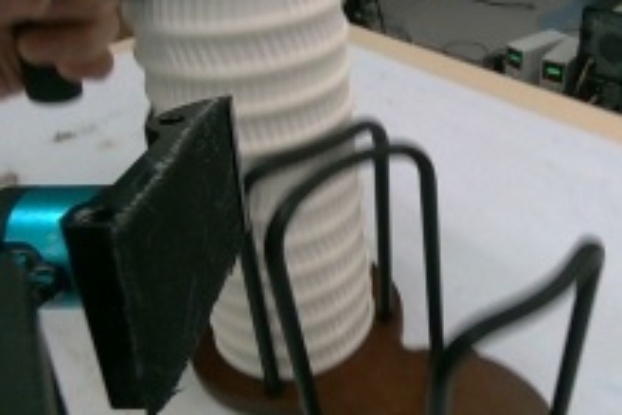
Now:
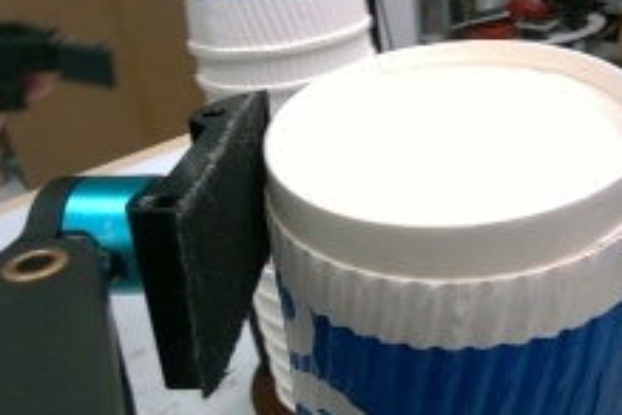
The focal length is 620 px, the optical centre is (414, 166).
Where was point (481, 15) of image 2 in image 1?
out of view
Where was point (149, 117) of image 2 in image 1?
hidden
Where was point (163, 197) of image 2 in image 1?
on the gripper
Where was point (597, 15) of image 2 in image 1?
out of view
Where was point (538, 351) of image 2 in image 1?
moved
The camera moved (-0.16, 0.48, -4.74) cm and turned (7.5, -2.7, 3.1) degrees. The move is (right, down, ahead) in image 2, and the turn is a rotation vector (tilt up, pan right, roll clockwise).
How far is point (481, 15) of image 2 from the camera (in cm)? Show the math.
Same point in image 1: out of view, so can't triangulate
Depth by eye ≈ 318.0 cm
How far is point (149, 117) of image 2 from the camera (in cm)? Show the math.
Same point in image 1: hidden, so can't triangulate
Depth by eye ≈ 199.7 cm
